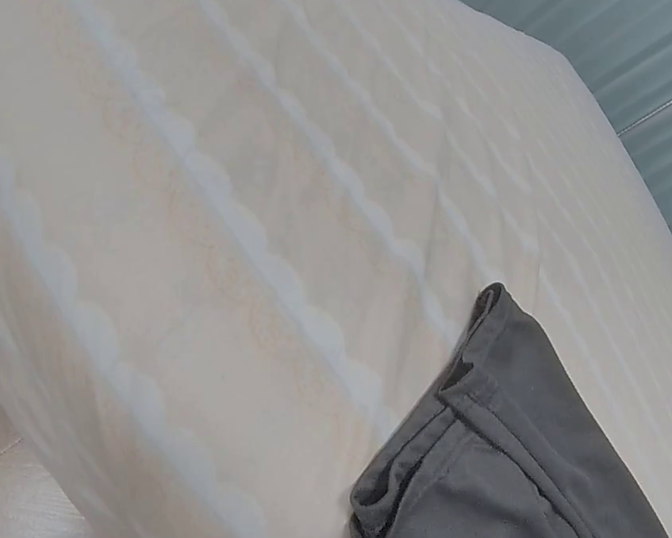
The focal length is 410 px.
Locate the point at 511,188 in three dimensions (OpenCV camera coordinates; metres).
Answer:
(0.165, -0.082, 0.377)

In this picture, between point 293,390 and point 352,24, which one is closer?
point 293,390

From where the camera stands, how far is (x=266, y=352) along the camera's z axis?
163 mm

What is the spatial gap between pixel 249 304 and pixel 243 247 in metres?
0.026

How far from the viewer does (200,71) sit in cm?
21.5

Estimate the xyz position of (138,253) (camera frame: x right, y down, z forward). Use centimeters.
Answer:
(-7.5, -0.8, 15.5)

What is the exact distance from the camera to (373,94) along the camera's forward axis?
306 mm

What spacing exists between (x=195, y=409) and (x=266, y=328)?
4.3 cm

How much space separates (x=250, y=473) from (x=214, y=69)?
0.668 ft

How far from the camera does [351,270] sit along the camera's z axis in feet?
0.675

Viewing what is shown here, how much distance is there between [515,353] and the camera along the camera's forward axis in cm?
24.0

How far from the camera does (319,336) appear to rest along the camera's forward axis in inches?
7.03

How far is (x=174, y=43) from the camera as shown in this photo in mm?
215

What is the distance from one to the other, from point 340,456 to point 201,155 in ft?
0.478

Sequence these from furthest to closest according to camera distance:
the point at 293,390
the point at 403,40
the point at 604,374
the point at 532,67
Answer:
the point at 532,67 > the point at 403,40 > the point at 604,374 > the point at 293,390

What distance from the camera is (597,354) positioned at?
0.340 metres

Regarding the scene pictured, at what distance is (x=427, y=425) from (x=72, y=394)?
0.157 meters

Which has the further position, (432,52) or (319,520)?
(432,52)

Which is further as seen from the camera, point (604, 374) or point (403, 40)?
point (403, 40)

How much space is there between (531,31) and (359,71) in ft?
5.241

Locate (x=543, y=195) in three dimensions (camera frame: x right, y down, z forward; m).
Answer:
(0.225, -0.089, 0.424)

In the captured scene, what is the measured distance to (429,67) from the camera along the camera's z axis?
0.403m

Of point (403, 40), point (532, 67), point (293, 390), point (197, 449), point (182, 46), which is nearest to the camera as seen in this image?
point (197, 449)
